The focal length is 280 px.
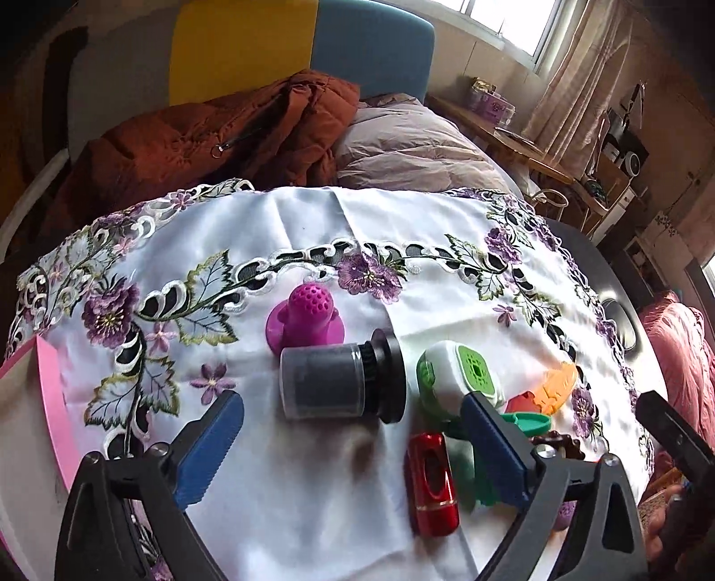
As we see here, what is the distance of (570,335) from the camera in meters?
0.266

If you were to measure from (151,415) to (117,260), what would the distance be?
161mm

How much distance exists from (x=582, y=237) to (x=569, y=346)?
1.416ft

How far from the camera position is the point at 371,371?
14.2cm

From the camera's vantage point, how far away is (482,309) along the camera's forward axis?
24.9cm

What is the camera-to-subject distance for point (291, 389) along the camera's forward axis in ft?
0.456

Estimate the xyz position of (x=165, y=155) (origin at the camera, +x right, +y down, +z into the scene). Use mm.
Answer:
(-329, -277, 346)

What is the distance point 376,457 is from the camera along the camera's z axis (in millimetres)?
158

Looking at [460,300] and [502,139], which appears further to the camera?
[502,139]

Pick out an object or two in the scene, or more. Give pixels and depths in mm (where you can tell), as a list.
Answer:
- red tube (431,482): 137 mm
- pink box (45,393)
- white embroidered cloth (312,233): 252 mm
- magenta suction toy (309,317): 164 mm
- black lid (388,377): 139 mm

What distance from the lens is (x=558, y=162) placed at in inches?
41.02

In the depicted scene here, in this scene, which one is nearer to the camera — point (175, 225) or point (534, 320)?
point (175, 225)

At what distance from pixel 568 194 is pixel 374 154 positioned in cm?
151.5

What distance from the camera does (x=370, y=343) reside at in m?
0.156

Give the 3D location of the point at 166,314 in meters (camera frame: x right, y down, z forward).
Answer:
(-0.141, 0.002, 0.175)

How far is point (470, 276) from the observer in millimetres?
271

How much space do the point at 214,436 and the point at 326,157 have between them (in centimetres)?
48.5

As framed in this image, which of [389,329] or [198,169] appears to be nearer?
[389,329]
